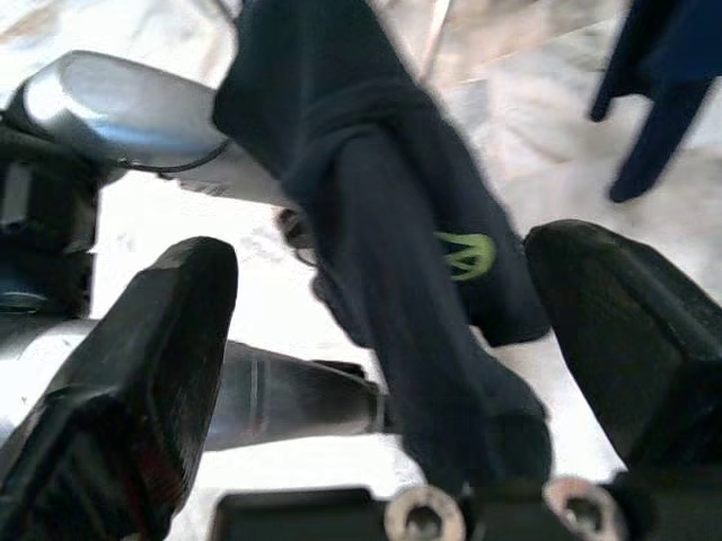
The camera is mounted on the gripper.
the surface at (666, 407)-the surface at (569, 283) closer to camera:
the surface at (666, 407)
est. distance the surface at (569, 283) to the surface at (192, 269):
2.7 in
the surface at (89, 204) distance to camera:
12.3 in
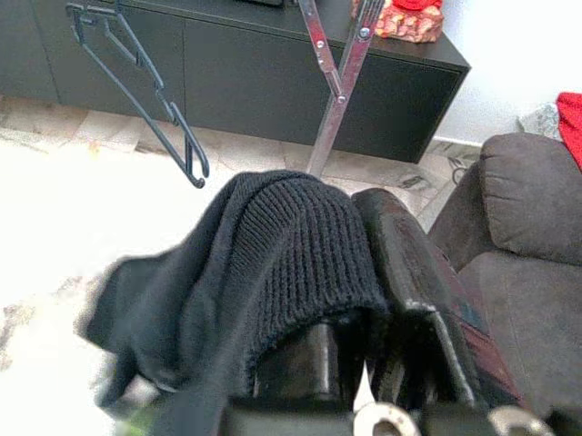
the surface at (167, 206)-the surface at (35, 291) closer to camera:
the surface at (35, 291)
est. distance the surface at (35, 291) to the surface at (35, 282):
1.1 in
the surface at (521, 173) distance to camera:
26.7 in
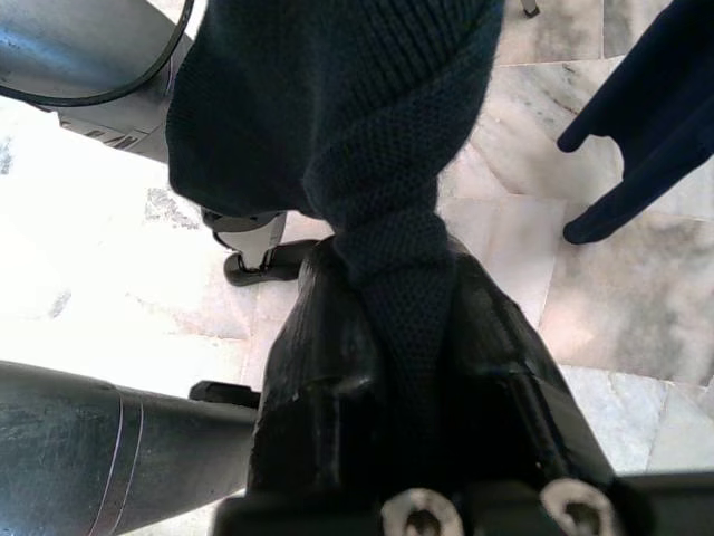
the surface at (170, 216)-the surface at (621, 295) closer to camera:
the surface at (621, 295)
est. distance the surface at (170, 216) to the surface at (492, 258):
24.4 in
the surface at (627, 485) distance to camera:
2.4 in
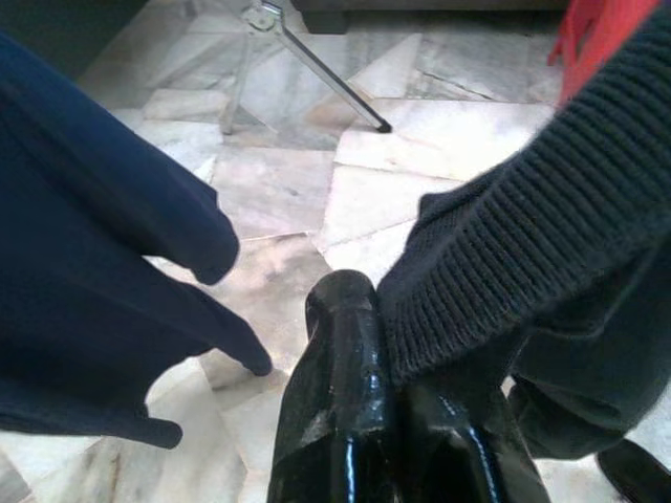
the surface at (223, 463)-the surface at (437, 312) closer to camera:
the surface at (437, 312)
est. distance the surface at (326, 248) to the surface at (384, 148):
11.3 in
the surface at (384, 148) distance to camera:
38.0 in
